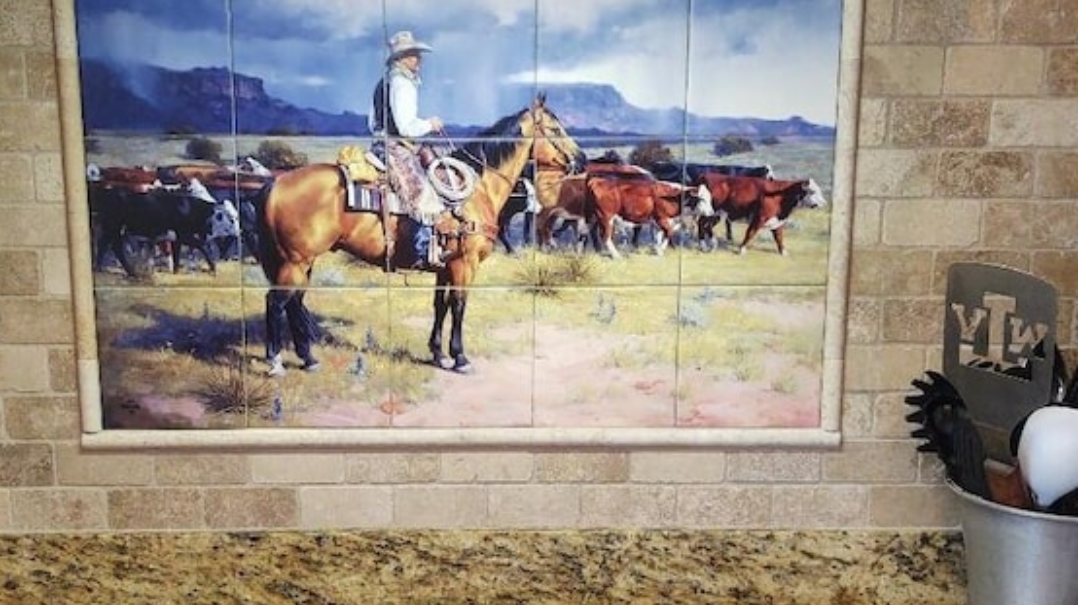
Compute the depth of the desert landscape painting at (573, 242) in camera coordinates. Give it in m. Format: JSON
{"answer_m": 1.52}
